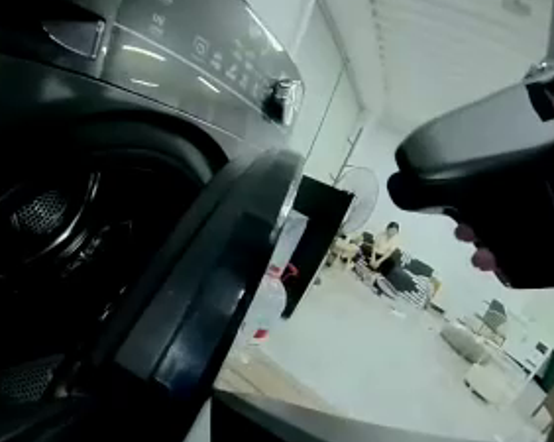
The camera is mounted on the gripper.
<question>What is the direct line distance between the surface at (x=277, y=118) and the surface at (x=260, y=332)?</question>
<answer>1098 mm</answer>
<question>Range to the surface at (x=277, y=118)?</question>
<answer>405 mm</answer>
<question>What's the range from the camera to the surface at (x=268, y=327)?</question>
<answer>1336 mm</answer>
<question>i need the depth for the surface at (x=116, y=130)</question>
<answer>195 mm</answer>
